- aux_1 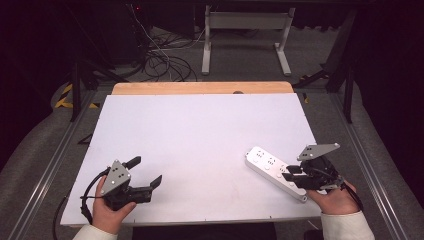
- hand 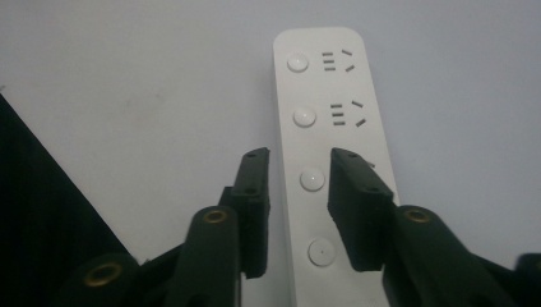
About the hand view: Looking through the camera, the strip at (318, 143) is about 17.5 centimetres away.
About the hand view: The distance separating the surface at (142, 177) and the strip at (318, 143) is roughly 12.7 centimetres.
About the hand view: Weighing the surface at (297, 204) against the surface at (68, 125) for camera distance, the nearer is the surface at (297, 204).
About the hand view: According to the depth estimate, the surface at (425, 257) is 5.6 centimetres from the camera.
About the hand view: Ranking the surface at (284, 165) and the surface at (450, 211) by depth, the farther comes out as the surface at (450, 211).
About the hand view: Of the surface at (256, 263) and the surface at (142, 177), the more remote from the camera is the surface at (142, 177).
